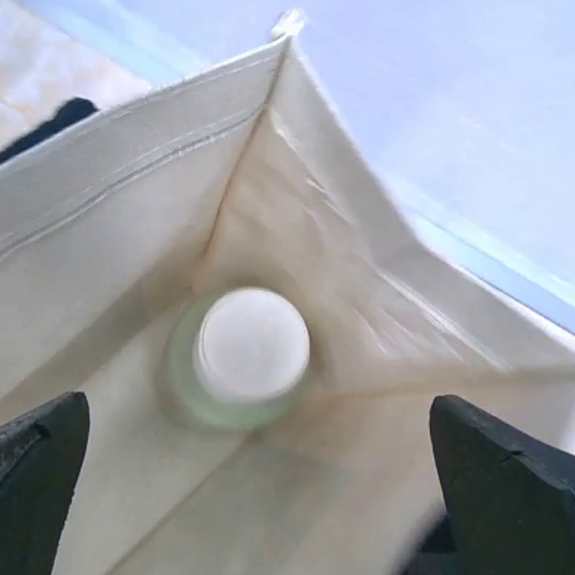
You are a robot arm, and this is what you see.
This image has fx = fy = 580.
Straight-line range from the fingertips to the cream cap near (238, 358): 92 mm.
